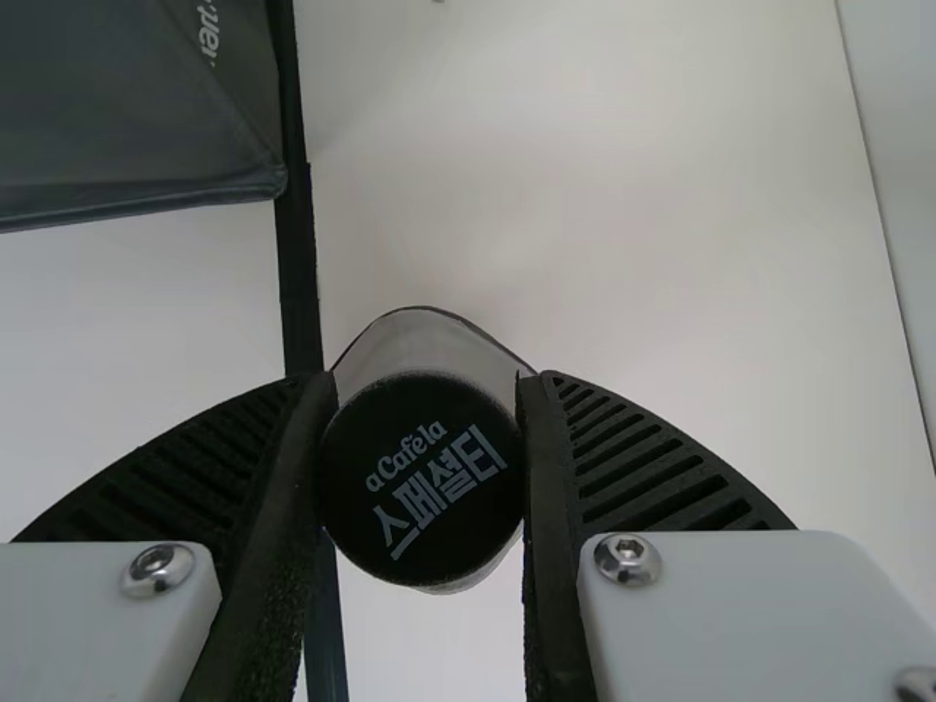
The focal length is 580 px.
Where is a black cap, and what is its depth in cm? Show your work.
Pixel: (420, 478)
Endpoints: (421, 373), (421, 585)
Span in pixels = 585 - 373 = 212 px
Actual span: about 3.7 cm
Distance from the camera = focal length * actual span / span in pixels = 580 * 3.7 / 212 = 10.1 cm
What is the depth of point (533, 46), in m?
0.31
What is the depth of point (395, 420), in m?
0.10
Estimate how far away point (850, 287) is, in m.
0.30
